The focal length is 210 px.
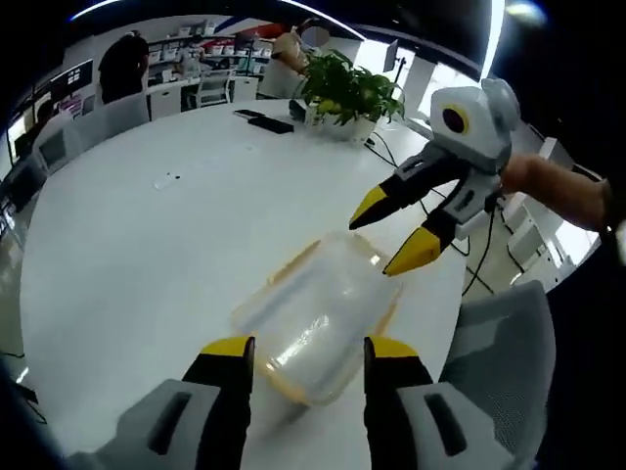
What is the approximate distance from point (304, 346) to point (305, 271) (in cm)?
9.9

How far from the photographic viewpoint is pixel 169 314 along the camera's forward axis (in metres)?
0.191

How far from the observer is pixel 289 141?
569 millimetres

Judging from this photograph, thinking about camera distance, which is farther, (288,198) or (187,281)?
(288,198)

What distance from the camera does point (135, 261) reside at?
21.6cm

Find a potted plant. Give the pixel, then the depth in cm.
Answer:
(352, 93), 53.6 cm

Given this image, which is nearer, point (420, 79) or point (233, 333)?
point (233, 333)

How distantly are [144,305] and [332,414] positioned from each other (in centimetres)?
25.2

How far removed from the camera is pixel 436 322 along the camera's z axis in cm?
26.8

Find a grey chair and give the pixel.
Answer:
(499,333)

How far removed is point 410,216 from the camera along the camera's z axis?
0.446 meters

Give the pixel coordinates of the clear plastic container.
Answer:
(315, 321)

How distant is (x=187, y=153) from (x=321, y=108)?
16.37 inches

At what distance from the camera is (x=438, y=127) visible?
0.143 metres

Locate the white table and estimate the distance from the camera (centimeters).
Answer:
(147, 244), 24.0 centimeters

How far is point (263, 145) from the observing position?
1.689 ft

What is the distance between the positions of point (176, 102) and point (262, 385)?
3.080 metres

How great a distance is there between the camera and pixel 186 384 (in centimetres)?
5.2

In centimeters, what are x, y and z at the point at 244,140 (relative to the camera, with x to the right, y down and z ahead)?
(-19.0, -29.0, 52.0)

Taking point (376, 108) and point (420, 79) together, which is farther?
point (420, 79)

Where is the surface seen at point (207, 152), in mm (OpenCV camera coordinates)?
(-259, -226, 440)
